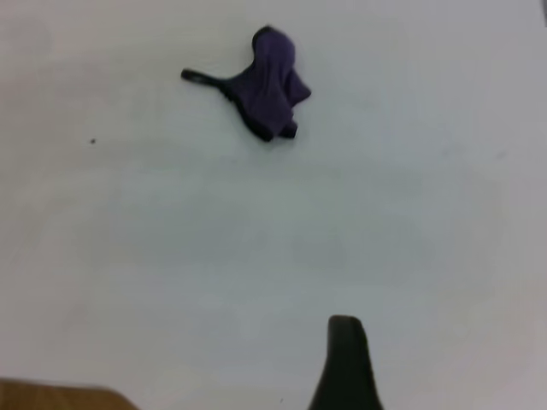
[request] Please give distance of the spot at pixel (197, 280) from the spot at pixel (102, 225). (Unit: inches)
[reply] It's about 4.4 in.
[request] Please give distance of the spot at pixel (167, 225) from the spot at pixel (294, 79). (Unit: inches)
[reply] It's about 8.7 in.
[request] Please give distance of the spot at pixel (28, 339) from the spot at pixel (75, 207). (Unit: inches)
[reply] It's about 5.2 in.
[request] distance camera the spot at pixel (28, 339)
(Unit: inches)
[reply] Estimated at 18.1 in.
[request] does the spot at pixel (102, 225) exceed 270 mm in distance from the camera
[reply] Yes.
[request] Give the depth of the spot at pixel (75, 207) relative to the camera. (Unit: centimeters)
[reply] 52.0 cm or so.
